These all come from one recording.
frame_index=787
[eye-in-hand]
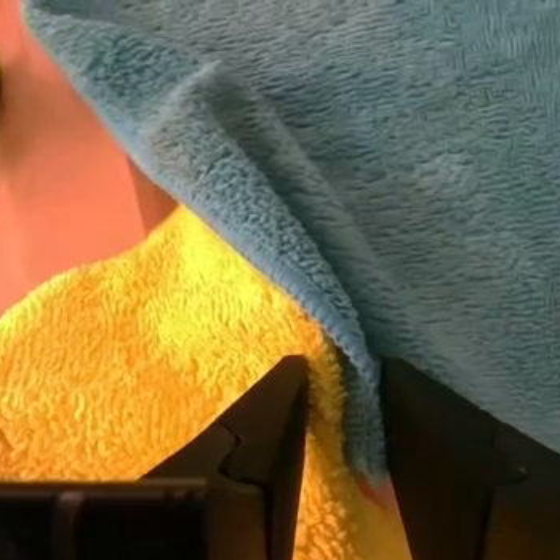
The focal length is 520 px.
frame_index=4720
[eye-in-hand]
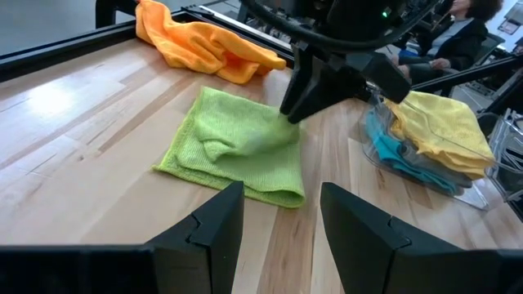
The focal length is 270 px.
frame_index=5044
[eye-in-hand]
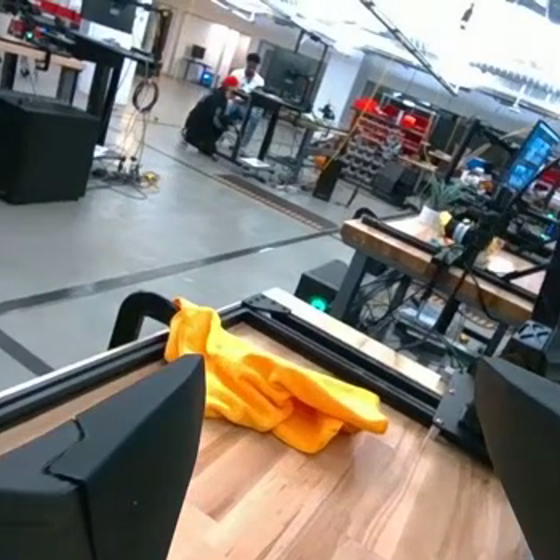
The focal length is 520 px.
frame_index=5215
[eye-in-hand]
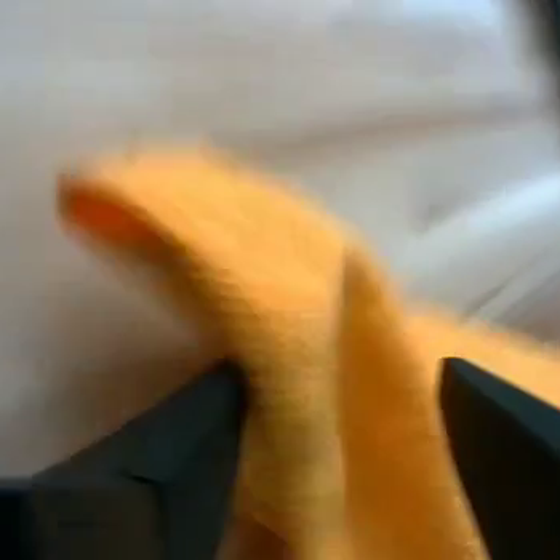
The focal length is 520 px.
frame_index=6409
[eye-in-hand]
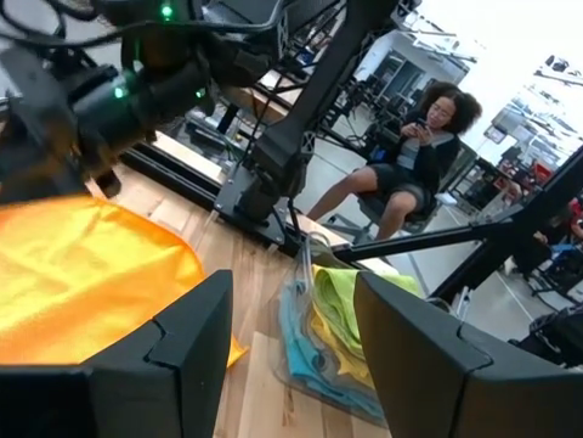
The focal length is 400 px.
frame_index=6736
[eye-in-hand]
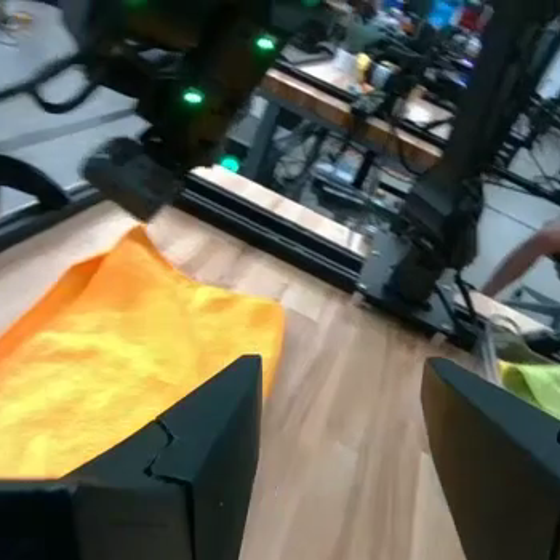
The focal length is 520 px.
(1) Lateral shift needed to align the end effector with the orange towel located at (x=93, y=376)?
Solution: left by 16.6 cm
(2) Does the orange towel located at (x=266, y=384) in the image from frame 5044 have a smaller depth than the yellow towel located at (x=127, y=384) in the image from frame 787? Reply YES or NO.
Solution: NO
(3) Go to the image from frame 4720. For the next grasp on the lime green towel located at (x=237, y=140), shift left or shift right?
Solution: left
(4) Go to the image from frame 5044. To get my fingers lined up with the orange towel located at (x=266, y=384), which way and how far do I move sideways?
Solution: left by 5.1 cm
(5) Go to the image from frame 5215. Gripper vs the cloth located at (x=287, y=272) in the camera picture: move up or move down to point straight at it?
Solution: up
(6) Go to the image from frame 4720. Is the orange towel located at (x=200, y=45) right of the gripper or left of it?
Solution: left
